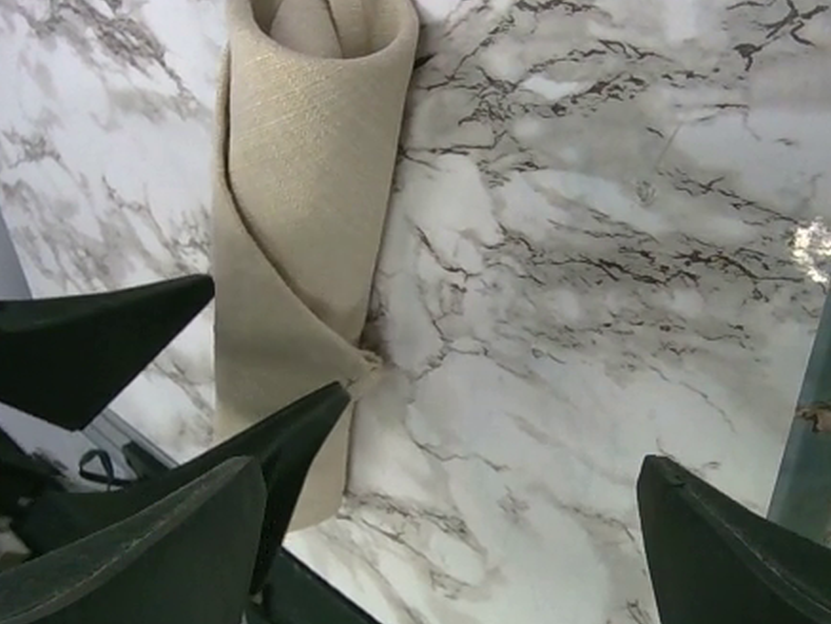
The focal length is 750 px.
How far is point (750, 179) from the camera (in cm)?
17.5
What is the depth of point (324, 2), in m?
0.220
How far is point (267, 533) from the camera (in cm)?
25.0
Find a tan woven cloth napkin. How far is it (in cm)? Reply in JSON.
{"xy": [324, 33], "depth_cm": 21.7}
